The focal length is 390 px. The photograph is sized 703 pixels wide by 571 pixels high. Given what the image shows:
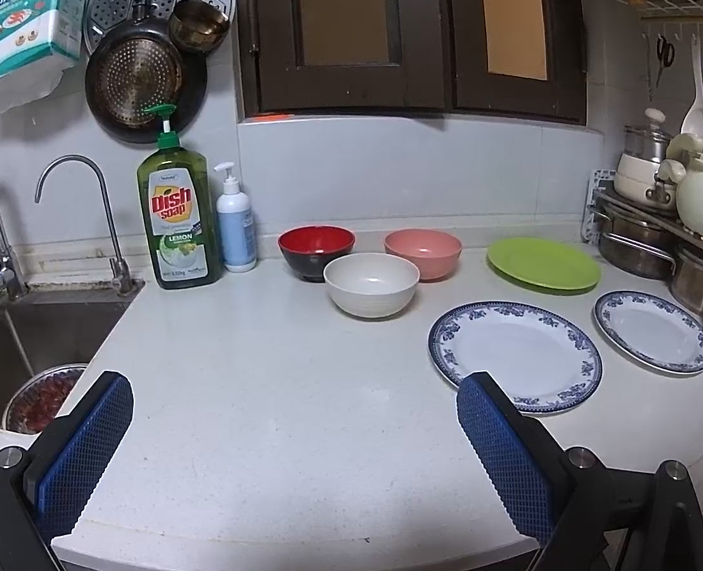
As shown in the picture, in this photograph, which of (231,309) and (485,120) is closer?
(231,309)

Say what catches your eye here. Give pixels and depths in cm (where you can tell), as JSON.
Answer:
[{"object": "red-and-black bowl", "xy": [316, 249]}, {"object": "white pump bottle", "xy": [235, 227], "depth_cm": 61.0}, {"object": "pink bowl", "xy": [422, 252]}, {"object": "white bowl", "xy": [370, 284]}, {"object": "green plate", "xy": [543, 265], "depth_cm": 66.4}, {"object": "dish soap bottle", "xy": [176, 218], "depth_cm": 53.8}]

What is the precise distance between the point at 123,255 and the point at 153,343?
0.299 meters

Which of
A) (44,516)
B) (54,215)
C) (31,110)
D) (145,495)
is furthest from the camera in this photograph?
(54,215)

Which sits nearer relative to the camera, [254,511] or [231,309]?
[254,511]

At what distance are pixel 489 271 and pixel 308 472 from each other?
478 mm

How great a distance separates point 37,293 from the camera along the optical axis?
585 millimetres

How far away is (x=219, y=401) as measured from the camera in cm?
37.2

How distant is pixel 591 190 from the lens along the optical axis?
2.358 feet

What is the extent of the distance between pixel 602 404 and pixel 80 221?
88.3 centimetres

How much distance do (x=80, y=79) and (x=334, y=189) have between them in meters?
0.516

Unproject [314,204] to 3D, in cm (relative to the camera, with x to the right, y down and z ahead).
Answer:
(-6.5, -14.3, 68.6)

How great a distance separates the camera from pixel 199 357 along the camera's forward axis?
0.436m

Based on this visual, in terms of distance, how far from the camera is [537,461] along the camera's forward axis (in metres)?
0.073

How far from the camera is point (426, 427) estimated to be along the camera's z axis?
0.349 m

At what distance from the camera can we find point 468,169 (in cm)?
69.5

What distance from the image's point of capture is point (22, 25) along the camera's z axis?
35.0cm

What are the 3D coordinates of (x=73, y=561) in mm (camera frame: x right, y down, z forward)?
(-211, 233, 198)
